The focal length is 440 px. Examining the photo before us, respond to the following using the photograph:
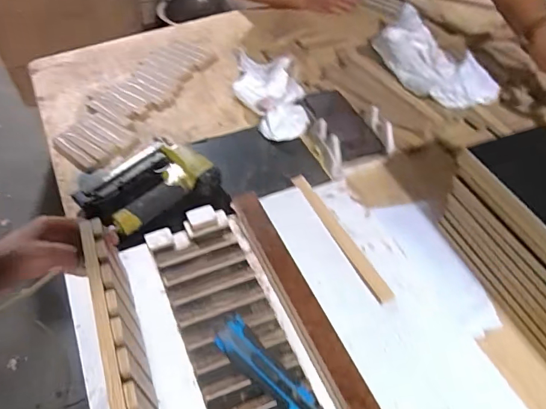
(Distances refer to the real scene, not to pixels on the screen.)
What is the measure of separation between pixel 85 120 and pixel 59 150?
77 mm

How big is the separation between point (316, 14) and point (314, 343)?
840 mm

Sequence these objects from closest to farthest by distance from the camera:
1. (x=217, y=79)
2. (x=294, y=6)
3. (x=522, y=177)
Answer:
(x=522, y=177) → (x=217, y=79) → (x=294, y=6)

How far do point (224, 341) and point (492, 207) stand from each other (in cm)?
35.5

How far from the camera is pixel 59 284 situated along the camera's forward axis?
4.447ft

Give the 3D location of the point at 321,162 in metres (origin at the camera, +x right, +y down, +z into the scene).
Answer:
(0.079, -0.067, 0.749)

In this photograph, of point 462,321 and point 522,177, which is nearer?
point 462,321

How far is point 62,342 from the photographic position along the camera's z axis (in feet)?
4.37

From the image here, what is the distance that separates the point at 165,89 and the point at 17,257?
54.8 cm

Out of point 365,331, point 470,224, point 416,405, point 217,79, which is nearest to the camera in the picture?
point 416,405

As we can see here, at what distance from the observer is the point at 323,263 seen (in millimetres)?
573

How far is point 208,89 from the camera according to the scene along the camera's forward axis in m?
0.88

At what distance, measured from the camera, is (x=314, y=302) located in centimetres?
50.5

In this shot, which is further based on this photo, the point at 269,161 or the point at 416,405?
the point at 269,161

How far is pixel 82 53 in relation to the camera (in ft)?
3.16

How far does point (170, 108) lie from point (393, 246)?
0.48 meters

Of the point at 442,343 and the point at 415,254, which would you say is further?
the point at 415,254

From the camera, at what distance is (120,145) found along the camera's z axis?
749 mm

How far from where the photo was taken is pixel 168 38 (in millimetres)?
994

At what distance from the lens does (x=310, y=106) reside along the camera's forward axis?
2.667ft

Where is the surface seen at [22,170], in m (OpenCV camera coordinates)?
(-1.197, -0.161, 2.043)

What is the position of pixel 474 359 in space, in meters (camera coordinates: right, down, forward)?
(0.232, 0.181, 0.512)

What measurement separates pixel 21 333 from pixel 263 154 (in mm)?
1098
